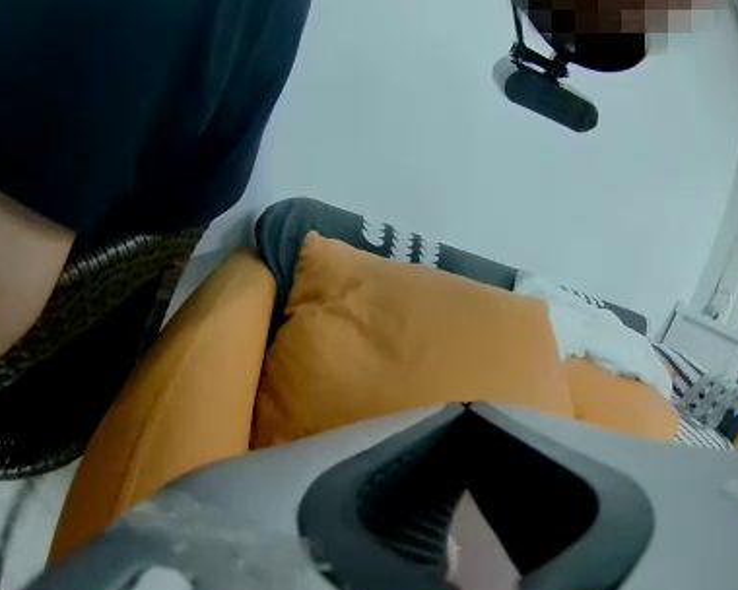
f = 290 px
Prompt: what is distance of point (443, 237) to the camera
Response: ~62.2 centimeters

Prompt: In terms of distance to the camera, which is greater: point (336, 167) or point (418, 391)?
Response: Point (336, 167)

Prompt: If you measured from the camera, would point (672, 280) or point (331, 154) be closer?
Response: Point (331, 154)

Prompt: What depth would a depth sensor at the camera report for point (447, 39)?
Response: ~45.3 centimeters

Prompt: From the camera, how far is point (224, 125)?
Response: ~19.8 centimeters

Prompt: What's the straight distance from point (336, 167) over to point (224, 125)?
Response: ~35.9 centimeters

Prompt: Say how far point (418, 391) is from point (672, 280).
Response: ~153.0 centimeters

